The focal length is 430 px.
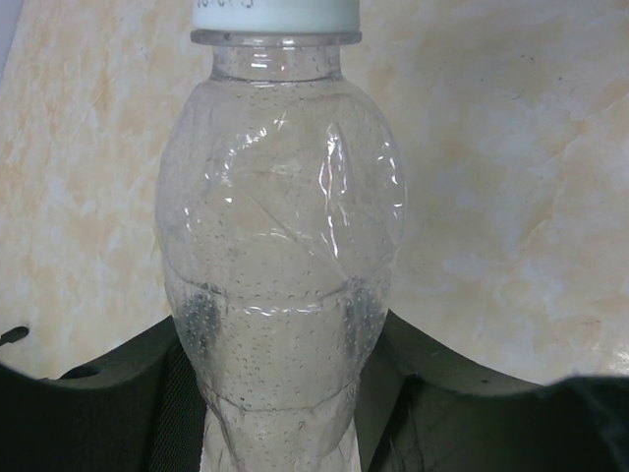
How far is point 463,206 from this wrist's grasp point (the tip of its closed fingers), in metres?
0.113

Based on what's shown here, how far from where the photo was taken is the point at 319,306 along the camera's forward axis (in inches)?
3.11

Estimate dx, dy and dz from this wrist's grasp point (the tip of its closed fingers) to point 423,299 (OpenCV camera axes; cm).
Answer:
(6.6, 1.3, 7.1)

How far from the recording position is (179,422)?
81 millimetres

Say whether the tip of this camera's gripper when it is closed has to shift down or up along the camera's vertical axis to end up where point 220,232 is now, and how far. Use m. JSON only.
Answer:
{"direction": "up", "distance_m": 0.020}

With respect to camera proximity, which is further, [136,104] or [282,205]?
[136,104]

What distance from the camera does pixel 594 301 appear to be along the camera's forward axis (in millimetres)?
185

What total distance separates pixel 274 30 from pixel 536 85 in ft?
0.579

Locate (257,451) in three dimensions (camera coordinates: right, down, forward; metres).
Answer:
(-0.013, 0.047, 0.091)

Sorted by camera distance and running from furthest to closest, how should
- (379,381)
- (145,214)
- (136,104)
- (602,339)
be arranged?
1. (136,104)
2. (145,214)
3. (602,339)
4. (379,381)

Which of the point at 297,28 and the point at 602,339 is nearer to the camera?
the point at 297,28

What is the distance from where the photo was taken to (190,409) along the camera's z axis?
0.091 metres

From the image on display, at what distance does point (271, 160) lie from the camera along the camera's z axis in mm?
75

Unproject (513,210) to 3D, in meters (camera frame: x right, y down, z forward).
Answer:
(0.092, -0.012, 0.204)

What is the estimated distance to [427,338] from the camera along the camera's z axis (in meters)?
0.099

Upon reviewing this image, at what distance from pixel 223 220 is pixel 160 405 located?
33 millimetres

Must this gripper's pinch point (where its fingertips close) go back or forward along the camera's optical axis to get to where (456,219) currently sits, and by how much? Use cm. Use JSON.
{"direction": "forward", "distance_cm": 6.7}

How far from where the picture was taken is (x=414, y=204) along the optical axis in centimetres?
22.8

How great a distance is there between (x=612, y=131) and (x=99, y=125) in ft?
1.286

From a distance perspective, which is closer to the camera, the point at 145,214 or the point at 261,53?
the point at 261,53

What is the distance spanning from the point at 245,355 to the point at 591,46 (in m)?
0.209

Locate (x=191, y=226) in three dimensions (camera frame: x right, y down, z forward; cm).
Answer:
(-2.3, -0.2, 7.7)

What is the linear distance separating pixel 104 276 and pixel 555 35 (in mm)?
355

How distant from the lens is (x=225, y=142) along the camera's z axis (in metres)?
0.075

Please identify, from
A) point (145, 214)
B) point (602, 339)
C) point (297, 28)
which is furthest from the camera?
point (145, 214)

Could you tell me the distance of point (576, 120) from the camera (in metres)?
0.196

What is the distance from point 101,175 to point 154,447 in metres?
0.368
